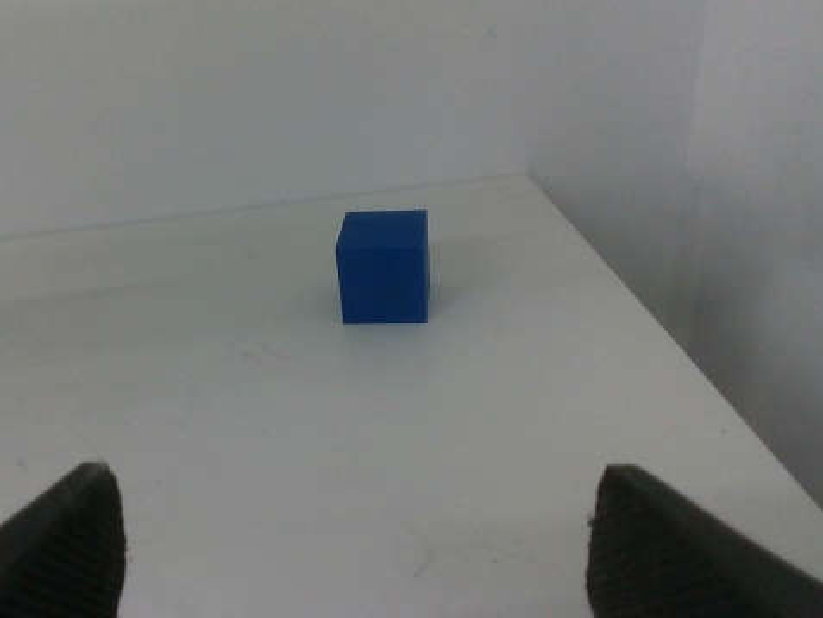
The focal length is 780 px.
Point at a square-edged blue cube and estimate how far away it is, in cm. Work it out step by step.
Pixel: (383, 237)
Opposite edges: (383, 211), (383, 321)
Size in the image = 321 − 211 = 110 px
Physical size ≈ 6.6 cm
Depth = focal length × physical size ÷ size in the image = 780 × 6.6 ÷ 110 = 46.8 cm
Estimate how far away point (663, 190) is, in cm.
65.5
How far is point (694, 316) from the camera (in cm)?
66.9
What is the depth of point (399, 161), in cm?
62.9
